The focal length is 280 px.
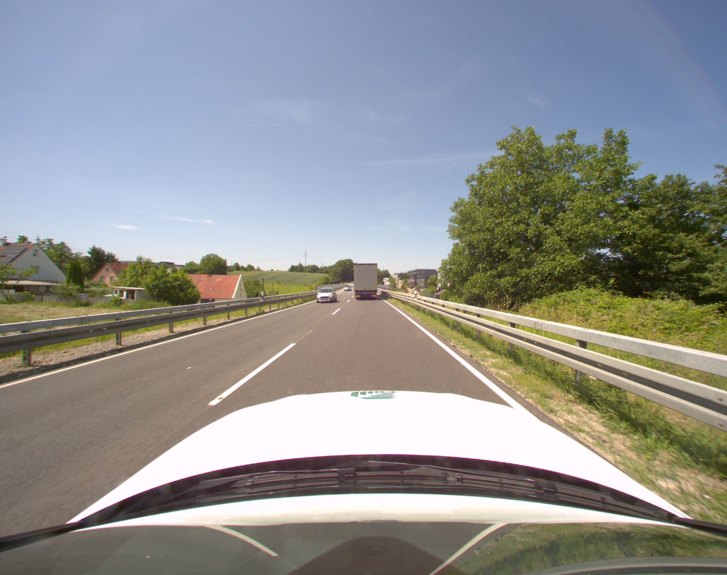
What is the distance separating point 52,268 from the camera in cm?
4356

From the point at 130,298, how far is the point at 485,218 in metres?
42.2

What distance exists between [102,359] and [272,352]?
3734mm

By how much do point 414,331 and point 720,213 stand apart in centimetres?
1307

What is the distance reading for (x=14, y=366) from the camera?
18.8 feet

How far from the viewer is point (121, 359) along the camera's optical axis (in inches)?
248

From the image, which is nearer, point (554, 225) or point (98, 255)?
point (554, 225)

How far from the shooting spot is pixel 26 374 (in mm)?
5309

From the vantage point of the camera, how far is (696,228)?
13.8 m

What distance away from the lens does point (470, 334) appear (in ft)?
27.6

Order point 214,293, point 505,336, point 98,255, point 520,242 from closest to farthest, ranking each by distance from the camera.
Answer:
point 505,336
point 520,242
point 214,293
point 98,255

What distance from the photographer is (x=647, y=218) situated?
43.9 ft

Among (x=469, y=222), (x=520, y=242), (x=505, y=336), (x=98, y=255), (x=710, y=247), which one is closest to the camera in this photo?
(x=505, y=336)

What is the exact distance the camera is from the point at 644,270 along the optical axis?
1359 centimetres

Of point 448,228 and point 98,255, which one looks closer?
point 448,228

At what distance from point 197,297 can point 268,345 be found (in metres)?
36.0

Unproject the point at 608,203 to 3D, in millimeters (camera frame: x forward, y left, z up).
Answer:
(13939, -12594, 4246)

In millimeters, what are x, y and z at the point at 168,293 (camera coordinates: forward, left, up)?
(34126, 23529, -726)

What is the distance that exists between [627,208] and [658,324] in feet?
30.5

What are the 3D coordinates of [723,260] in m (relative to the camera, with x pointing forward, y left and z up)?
(10.24, -13.71, 1.02)

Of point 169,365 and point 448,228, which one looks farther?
point 448,228

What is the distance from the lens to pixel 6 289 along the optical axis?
28.4m

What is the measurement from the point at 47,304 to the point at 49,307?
2.95 metres
